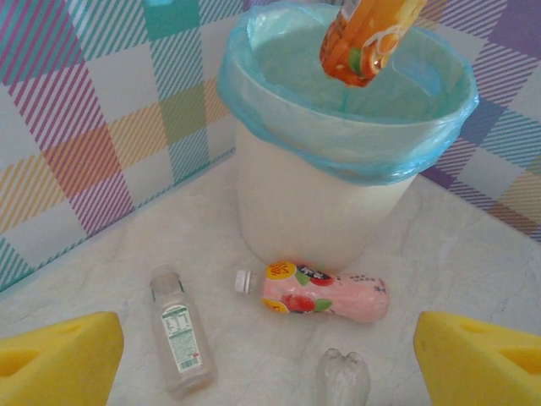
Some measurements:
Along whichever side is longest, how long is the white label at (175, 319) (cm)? 7.4
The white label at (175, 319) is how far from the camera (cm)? 39.3
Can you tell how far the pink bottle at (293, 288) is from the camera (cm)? 43.1
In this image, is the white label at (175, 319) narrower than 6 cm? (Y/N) Y
